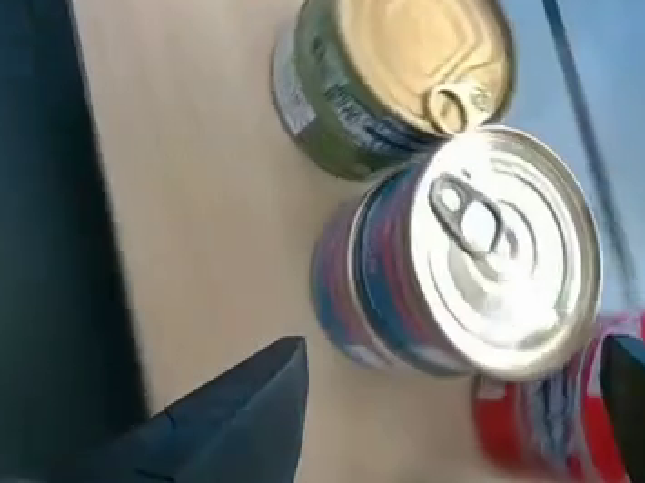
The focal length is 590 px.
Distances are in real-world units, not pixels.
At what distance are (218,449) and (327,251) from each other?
0.18m

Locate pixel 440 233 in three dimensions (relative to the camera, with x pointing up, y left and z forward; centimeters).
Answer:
(0.3, -3.9, 19.1)

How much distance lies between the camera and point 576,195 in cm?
21.8

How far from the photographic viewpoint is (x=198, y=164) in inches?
9.63

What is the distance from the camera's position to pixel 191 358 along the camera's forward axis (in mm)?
229

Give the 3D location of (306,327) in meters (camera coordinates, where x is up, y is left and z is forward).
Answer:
(-0.036, 0.006, 0.250)

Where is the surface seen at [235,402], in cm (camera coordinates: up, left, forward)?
(-2.1, 1.1, 7.7)

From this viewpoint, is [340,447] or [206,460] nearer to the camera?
[206,460]

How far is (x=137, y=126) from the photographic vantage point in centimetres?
23.8

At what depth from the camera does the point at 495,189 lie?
20.2 cm

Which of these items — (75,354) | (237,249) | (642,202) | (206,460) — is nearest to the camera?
(206,460)

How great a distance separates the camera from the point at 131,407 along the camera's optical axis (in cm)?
21.6

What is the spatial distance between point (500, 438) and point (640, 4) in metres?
2.32

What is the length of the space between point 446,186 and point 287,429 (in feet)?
0.40

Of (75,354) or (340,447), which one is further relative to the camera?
(340,447)

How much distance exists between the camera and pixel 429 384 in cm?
26.9

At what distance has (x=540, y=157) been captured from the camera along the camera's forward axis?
0.21 m

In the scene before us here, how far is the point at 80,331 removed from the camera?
0.21 meters

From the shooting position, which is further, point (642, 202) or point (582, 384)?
point (642, 202)

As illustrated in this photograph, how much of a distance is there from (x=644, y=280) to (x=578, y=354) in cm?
181.4

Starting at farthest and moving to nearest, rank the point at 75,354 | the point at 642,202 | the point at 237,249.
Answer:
the point at 642,202 → the point at 237,249 → the point at 75,354

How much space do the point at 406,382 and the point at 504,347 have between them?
8.4cm

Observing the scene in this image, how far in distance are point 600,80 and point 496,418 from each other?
6.319ft
